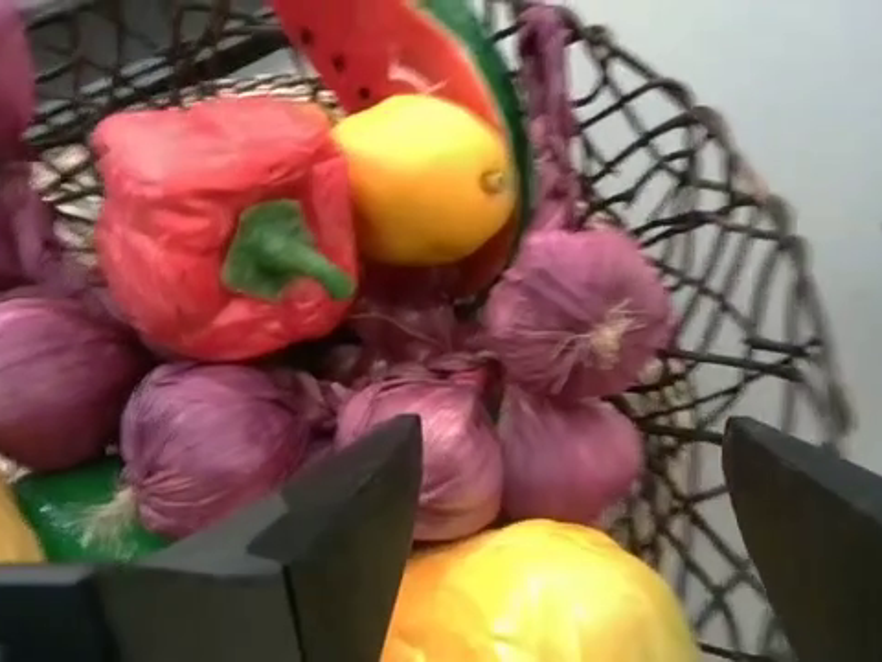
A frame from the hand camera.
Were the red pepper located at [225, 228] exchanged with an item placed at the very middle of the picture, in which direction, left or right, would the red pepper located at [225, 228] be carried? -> right
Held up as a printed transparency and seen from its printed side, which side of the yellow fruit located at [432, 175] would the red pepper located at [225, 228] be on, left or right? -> left
